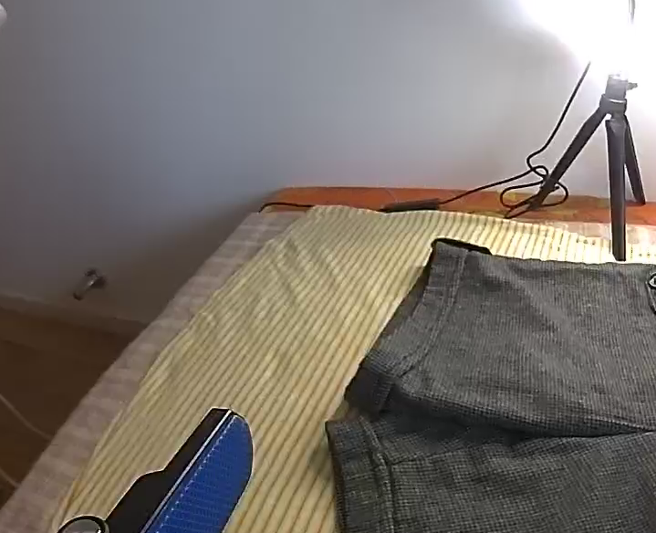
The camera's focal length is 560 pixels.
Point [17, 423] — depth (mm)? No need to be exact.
The depth is 998 mm.

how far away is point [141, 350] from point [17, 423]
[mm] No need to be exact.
approx 716 mm

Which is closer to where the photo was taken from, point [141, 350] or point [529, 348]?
Looks like point [529, 348].

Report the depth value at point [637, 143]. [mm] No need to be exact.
Somewhere near 612 mm.

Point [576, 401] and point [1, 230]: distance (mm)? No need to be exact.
About 1305 mm apart.

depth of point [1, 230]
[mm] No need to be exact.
Close to 1194 mm.

